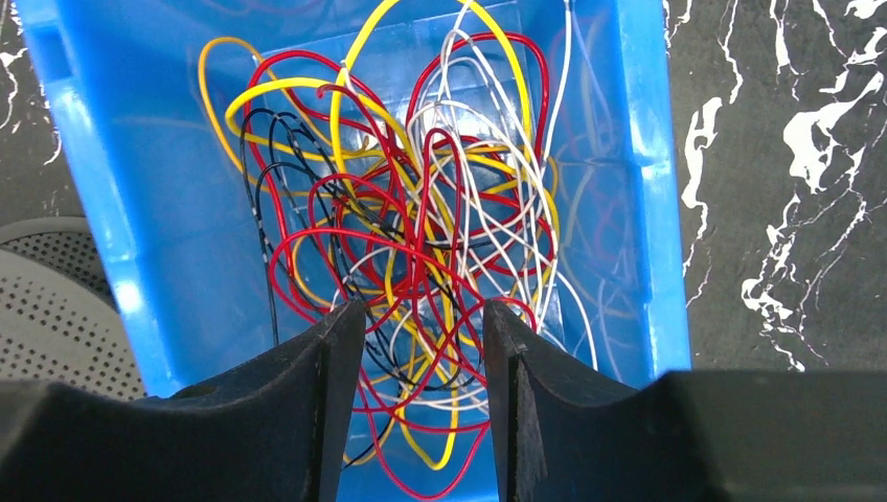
Input: If every pixel's x were replaced by width minus x, which side would the blue bin at (115, 49) land on, right or left?
Output: Right.
Input: If an object at the centre and the blue bin at (115, 49) were listed from left to right, would the blue bin at (115, 49) be listed before or after the centre object?
Output: Before.
